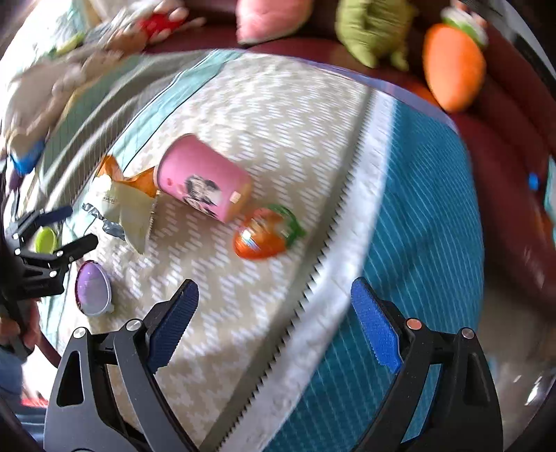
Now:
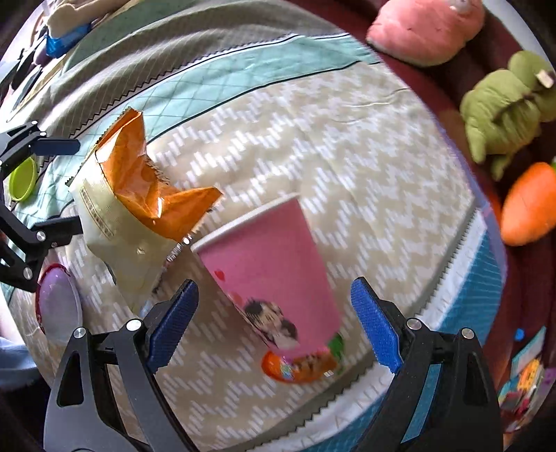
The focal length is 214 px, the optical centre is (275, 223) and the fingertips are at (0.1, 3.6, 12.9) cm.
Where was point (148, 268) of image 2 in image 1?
[143, 218]
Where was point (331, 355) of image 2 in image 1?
[275, 212]
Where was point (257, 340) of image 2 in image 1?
[224, 235]
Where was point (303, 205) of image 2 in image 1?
[215, 149]
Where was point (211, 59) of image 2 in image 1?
[137, 117]
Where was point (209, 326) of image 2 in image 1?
[190, 241]
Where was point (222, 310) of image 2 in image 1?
[194, 226]
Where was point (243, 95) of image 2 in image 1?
[163, 123]
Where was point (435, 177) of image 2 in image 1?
[313, 91]
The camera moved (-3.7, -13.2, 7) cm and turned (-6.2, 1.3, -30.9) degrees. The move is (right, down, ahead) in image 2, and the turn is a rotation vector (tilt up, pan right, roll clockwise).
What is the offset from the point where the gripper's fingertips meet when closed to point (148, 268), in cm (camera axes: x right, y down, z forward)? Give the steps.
Same point in image 1: (143, 218)
Lens distortion: too large to triangulate
Depth ≈ 11.0 cm
Right of the camera ≈ -7.6 cm
Down from the camera ≈ 2.7 cm
Offset = (right, down, depth) - fingertips = (-7.6, 2.7, 11.0) - (0.1, 3.6, 12.9) = (-7.7, -0.9, -1.9) cm
Between the fingers? no
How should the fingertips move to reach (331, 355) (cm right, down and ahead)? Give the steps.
Same point in image 1: (275, 212)
Lens distortion: too large to triangulate
Depth ≈ 13.2 cm
Right of the camera ≈ 4.1 cm
Down from the camera ≈ 9.7 cm
Offset = (right, down, depth) - fingertips = (4.1, 9.7, 13.2) - (0.1, 3.6, 12.9) = (4.0, 6.1, 0.3) cm
Between the fingers? no
